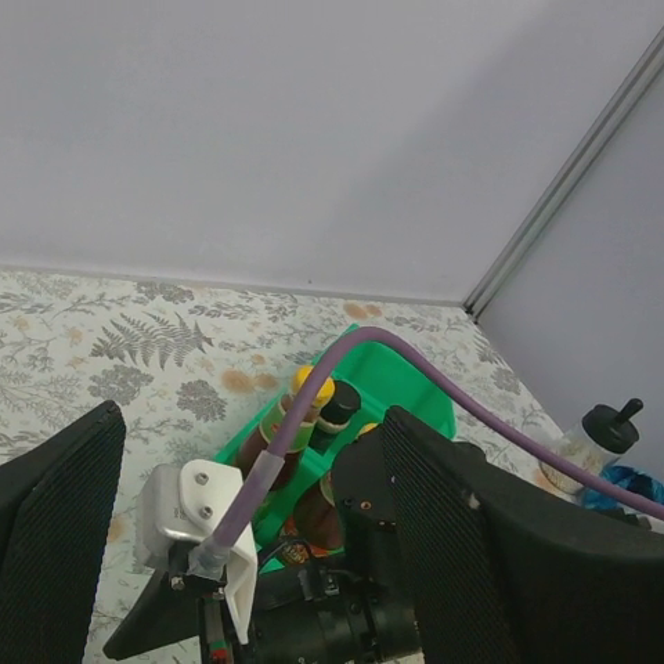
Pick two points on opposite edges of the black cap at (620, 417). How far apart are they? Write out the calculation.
Real size ≈ 7.0 cm
Endpoints: (596, 442), (638, 400)
Apparent size = √((638 - 596)² + (442 - 400)²) = 59 px
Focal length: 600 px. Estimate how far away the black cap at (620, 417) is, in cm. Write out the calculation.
Distance = focal length × real size / apparent size = 600 × 7.0 / 59 = 71.2 cm
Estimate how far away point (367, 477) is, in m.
0.26
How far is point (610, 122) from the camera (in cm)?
88.2
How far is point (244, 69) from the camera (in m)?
0.66
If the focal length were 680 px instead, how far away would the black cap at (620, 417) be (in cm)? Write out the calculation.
Distance = focal length × real size / apparent size = 680 × 7.0 / 59 = 80.7 cm
